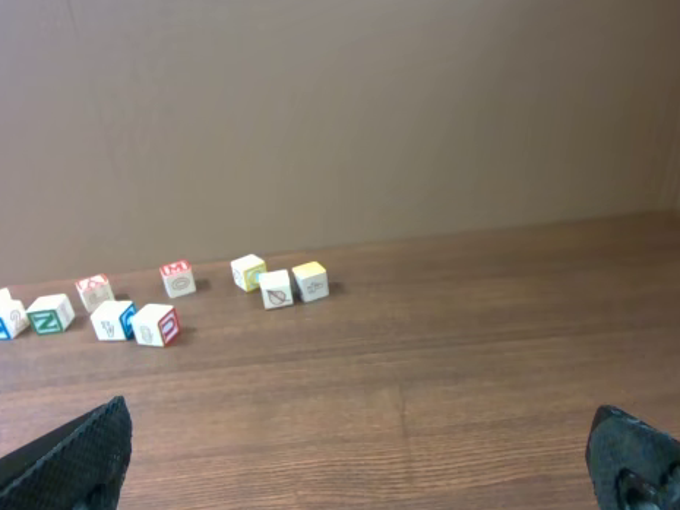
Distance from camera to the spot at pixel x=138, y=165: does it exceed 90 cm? No
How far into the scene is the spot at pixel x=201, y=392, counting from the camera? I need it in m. Depth: 0.40 m.
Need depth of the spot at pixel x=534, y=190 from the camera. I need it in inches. 25 in, roughly.
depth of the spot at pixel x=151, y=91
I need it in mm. Looks like 552 mm.
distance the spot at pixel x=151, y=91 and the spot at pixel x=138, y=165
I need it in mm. Estimated: 92 mm.
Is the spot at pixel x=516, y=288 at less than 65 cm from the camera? Yes
